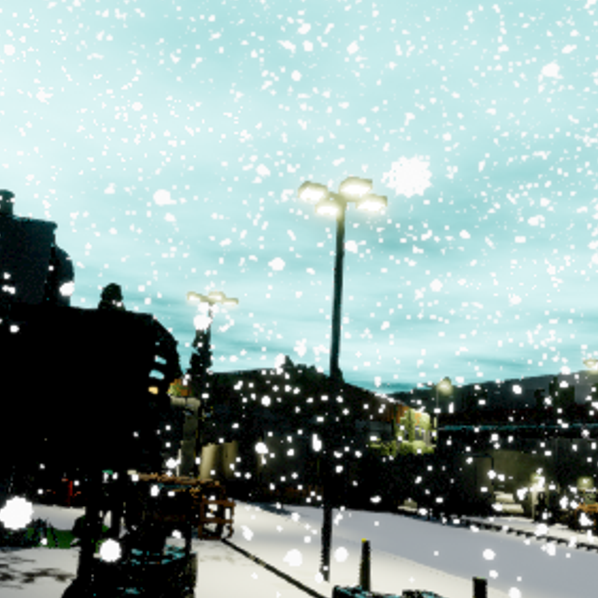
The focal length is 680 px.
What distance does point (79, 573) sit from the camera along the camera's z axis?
10071 millimetres

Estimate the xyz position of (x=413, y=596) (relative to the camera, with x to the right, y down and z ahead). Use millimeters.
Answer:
(591, 1611, 3972)

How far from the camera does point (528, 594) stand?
20.3 m

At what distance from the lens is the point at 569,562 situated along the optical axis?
97.2 feet

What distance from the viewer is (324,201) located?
19447 mm

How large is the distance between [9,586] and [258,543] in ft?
34.6

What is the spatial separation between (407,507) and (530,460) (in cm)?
1071

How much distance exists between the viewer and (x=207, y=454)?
50.8 metres

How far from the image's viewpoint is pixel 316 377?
57.0m

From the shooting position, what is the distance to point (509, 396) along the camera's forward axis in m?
62.3

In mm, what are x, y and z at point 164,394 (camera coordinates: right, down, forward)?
(-2054, 1387, 10074)

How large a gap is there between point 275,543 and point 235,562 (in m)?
4.05

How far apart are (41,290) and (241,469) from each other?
2247 cm

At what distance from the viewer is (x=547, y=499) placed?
186 ft

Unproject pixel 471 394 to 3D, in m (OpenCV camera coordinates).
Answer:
(15.60, 8.66, 67.23)

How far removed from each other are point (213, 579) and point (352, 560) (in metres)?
5.98

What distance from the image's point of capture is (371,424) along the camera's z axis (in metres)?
58.3
